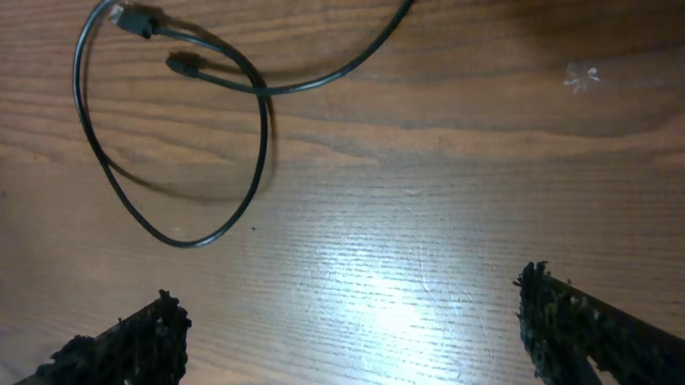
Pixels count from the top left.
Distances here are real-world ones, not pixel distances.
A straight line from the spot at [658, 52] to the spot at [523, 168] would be 7.6 cm long.
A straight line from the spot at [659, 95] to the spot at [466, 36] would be 9.5 cm long.
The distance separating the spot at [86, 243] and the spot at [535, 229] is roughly 35.7 cm.
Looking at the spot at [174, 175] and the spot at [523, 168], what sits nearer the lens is the spot at [523, 168].
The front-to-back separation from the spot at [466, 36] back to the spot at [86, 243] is 12.5 cm.
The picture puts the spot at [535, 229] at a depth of 19.4 cm.
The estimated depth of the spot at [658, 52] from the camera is 16.1 cm.
